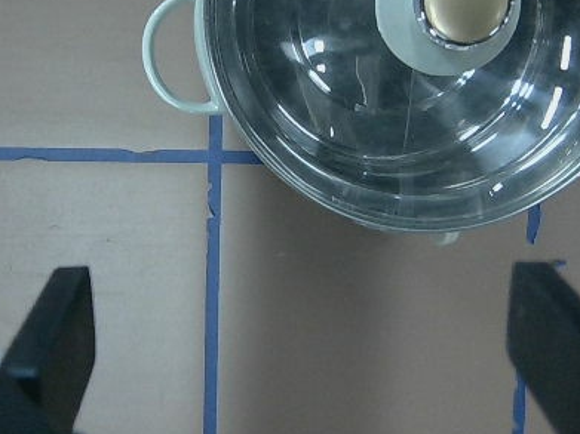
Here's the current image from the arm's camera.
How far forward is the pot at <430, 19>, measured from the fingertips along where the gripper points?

That'd be 6.3 in.

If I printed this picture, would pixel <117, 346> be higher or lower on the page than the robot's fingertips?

In the picture, pixel <117, 346> appears lower than the robot's fingertips.

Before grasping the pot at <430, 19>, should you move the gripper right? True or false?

True.

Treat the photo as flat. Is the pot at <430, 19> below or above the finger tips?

The pot at <430, 19> appears above the finger tips in the photo.

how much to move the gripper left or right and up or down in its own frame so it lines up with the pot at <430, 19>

Shift 2.5 in to the right and 2.0 in up.

